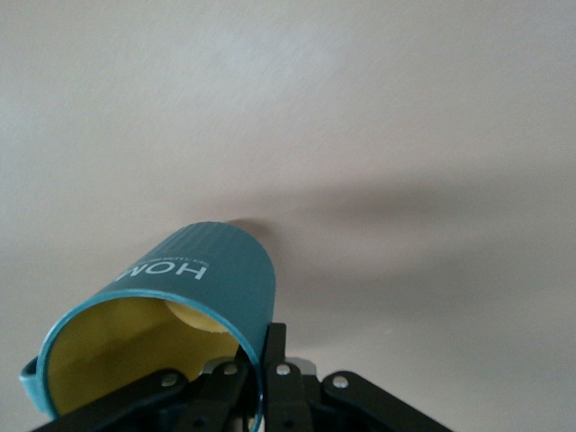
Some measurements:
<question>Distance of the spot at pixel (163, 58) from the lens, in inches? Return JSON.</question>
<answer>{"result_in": 8.9}</answer>
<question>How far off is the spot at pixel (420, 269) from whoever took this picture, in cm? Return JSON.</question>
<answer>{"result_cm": 24.6}</answer>
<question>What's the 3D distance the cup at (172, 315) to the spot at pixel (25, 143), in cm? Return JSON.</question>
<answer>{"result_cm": 17.0}</answer>
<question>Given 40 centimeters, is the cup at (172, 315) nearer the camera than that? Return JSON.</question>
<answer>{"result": true}</answer>
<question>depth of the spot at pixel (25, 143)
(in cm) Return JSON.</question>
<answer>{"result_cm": 25.0}</answer>
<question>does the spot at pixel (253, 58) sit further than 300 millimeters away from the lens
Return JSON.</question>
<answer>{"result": false}</answer>
